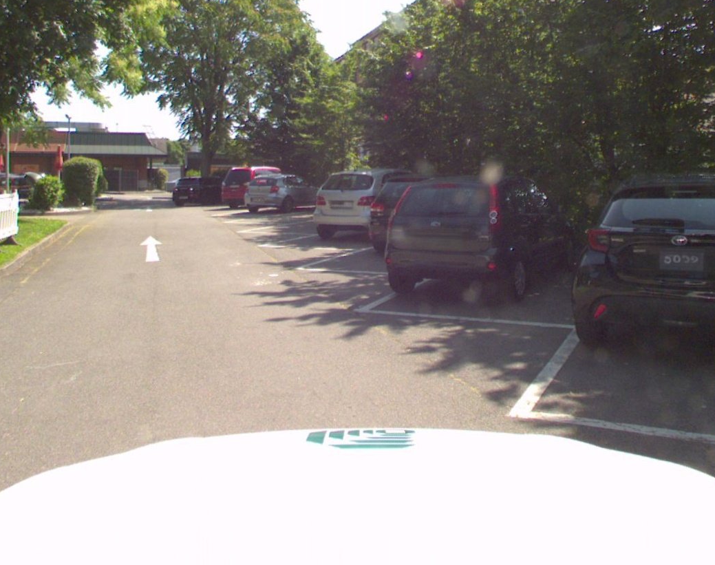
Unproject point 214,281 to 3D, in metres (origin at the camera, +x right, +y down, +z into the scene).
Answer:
(-2.07, -0.04, 9.76)

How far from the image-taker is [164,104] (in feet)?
141

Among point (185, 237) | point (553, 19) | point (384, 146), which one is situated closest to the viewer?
point (553, 19)

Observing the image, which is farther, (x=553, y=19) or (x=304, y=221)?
(x=304, y=221)

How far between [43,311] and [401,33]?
11.4 meters

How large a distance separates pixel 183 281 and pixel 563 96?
6.81m

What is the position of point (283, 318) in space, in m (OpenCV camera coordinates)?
(-0.81, 0.36, 7.46)

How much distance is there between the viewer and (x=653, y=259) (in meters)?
5.40

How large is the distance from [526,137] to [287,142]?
22034 millimetres

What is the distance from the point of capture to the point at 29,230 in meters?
15.8

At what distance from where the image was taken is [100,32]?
14.3 metres

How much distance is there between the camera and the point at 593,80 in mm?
10967

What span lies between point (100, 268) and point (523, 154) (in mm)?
8805

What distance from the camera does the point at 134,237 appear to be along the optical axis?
16.8m

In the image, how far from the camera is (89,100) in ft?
71.9

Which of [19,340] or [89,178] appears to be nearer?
[19,340]

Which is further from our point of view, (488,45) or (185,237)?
(185,237)

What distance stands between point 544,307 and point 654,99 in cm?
432

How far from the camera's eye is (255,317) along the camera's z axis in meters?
7.44

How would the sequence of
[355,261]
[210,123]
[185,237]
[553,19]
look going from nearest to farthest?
[553,19]
[355,261]
[185,237]
[210,123]

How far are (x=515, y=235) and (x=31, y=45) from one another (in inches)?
393

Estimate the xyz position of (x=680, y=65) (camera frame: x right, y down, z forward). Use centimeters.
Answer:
(454, -301, 903)

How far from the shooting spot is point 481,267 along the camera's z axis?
24.7 feet
